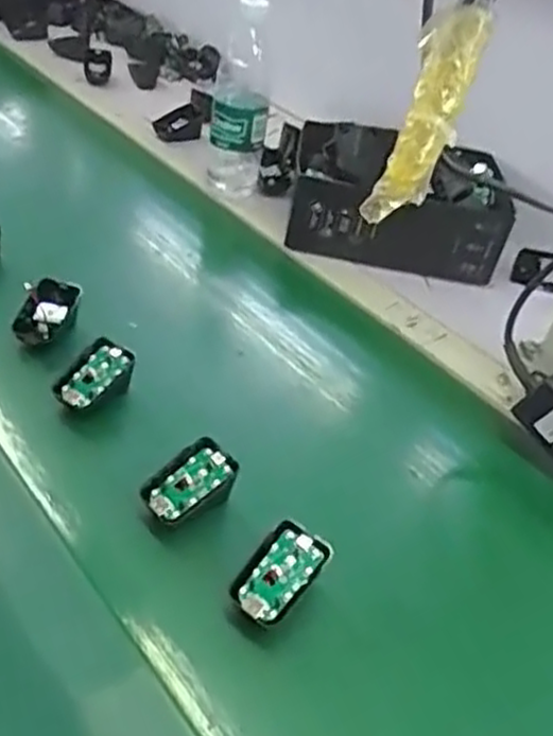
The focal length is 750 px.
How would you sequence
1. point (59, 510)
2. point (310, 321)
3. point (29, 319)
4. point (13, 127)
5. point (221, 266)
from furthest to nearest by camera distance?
point (13, 127) → point (221, 266) → point (310, 321) → point (29, 319) → point (59, 510)

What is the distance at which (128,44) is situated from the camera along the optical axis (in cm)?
135.9

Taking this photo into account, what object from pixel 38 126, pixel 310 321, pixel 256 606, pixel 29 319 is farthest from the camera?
pixel 38 126

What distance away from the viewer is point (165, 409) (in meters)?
0.639

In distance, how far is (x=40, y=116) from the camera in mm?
1220

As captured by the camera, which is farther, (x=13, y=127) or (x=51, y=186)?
(x=51, y=186)

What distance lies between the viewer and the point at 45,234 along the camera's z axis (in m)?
1.387

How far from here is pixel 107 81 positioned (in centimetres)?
120.0

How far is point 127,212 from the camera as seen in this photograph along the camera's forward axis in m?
1.373

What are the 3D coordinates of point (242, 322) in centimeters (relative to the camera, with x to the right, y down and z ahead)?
(-3.8, -4.8, 79.0)

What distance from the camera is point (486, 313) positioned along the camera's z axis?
2.884 ft

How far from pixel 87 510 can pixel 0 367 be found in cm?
16.6

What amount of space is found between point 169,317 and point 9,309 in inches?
7.08

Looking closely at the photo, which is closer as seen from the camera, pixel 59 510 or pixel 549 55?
pixel 59 510

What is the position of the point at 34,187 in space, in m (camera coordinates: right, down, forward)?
(-0.446, -0.333, 1.343)

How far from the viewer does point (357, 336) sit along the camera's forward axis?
78.5 cm

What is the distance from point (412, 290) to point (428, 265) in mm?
33

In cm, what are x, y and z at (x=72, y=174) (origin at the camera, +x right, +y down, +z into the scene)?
(-36.9, -34.9, 132.1)

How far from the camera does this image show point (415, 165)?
0.808 feet

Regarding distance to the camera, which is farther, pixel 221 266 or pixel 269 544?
pixel 221 266

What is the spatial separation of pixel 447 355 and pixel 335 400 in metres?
0.141

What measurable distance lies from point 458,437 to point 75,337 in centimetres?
36.1

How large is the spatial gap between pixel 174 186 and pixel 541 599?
93.1cm
